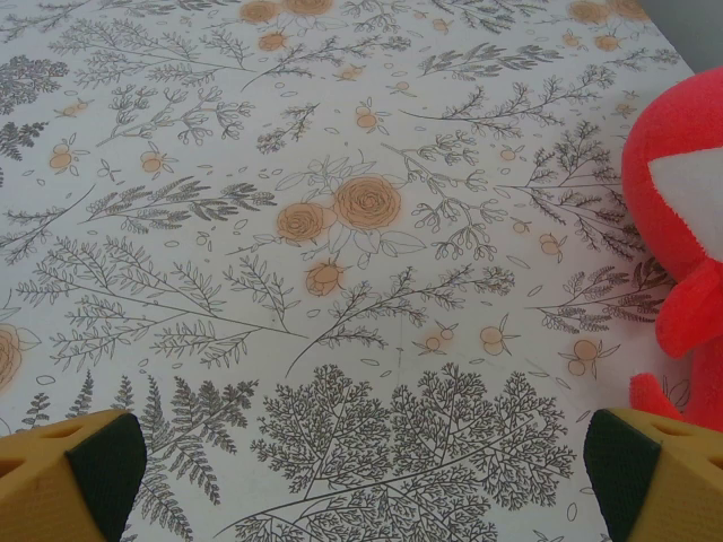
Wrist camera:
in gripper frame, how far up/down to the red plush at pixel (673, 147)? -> Up 3.5 centimetres
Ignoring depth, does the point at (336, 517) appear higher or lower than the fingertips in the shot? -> Lower
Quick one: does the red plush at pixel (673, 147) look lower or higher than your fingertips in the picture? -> Higher
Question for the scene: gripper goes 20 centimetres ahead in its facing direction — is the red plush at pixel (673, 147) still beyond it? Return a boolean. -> False
